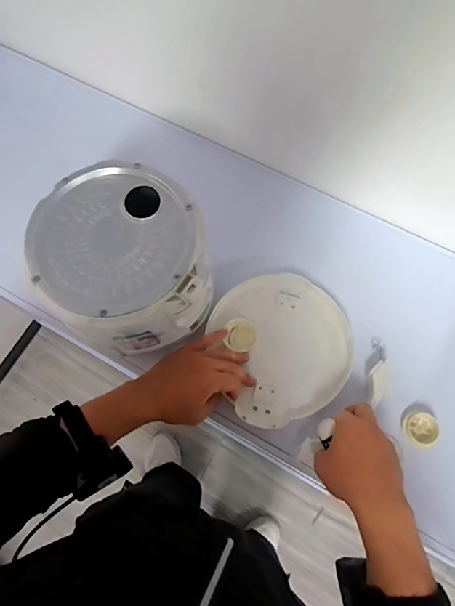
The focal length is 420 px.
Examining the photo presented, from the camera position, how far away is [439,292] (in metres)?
0.618

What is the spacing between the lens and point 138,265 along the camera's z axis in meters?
0.465

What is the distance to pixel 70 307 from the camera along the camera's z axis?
45.1cm

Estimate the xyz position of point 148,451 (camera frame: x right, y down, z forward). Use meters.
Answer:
(-0.276, 0.519, 1.484)

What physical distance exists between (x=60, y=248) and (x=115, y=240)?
0.061m

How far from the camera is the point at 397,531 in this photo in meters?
0.393

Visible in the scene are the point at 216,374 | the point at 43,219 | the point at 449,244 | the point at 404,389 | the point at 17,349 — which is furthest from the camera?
the point at 17,349

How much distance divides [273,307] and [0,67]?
0.758 m

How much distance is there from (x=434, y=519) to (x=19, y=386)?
5.107 ft

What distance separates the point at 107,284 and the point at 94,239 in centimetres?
6.3

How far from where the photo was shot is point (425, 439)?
574mm

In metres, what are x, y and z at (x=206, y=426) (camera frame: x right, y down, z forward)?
(-0.077, 0.443, 1.518)

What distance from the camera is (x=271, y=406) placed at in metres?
0.584

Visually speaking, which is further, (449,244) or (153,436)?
(153,436)

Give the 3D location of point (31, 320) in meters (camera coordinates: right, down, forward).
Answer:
(-0.725, 0.066, 1.572)

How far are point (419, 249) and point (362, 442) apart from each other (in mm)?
319

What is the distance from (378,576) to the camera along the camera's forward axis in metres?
0.389

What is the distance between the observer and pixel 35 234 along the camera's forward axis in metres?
0.476

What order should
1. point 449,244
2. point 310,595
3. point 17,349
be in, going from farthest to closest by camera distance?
point 17,349
point 310,595
point 449,244

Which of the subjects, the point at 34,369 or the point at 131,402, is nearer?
the point at 131,402

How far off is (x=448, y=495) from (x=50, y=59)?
103.0cm

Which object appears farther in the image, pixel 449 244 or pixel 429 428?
pixel 449 244

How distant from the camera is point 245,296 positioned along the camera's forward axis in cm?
63.8
